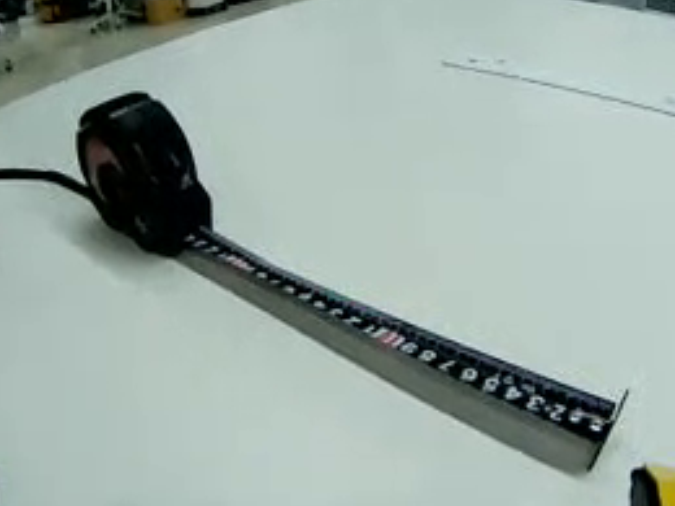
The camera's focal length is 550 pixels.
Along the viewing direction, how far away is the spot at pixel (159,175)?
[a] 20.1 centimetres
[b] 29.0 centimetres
b
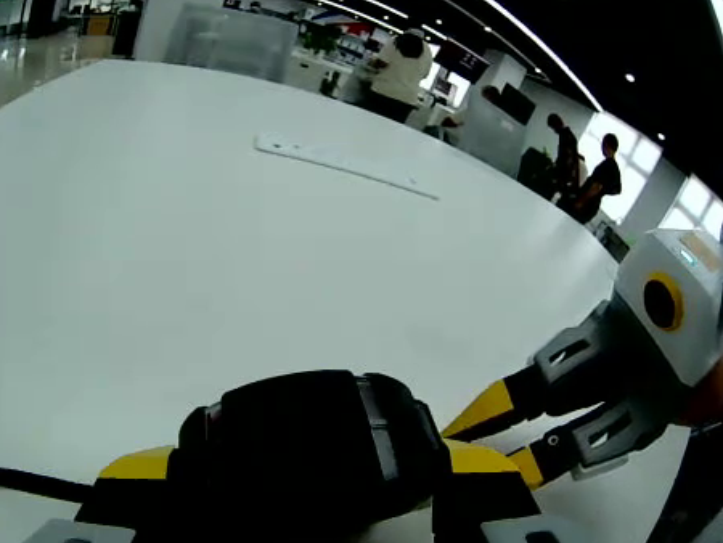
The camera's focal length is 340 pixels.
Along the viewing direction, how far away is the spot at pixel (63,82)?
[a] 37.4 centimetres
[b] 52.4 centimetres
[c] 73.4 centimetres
a
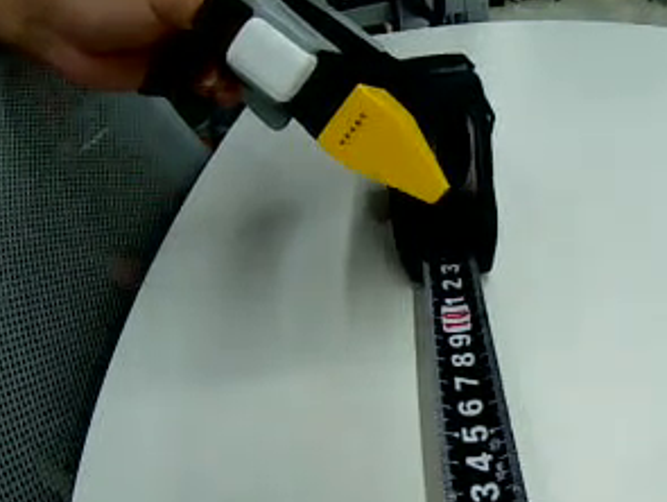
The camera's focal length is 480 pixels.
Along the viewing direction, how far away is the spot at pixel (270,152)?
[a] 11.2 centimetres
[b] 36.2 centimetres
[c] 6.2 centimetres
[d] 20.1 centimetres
b
